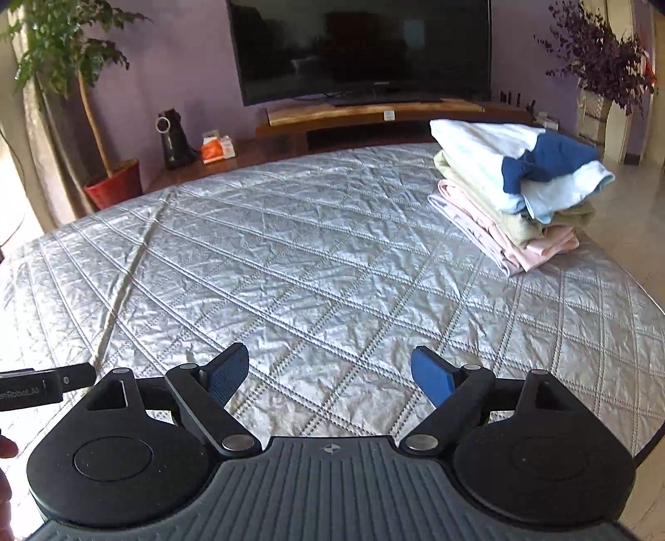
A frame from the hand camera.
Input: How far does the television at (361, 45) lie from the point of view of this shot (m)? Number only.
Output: 0.919
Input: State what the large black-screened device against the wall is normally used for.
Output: It is normally used for watching shows and videos.
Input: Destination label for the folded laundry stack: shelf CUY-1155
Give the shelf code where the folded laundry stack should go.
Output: CUY-1155
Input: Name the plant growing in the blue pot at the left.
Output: The pot is red; it holds a leafy green plant
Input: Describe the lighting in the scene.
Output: Bright daylight from the left
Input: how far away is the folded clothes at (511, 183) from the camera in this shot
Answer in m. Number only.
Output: 0.223
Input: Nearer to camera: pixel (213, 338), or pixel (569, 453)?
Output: pixel (569, 453)
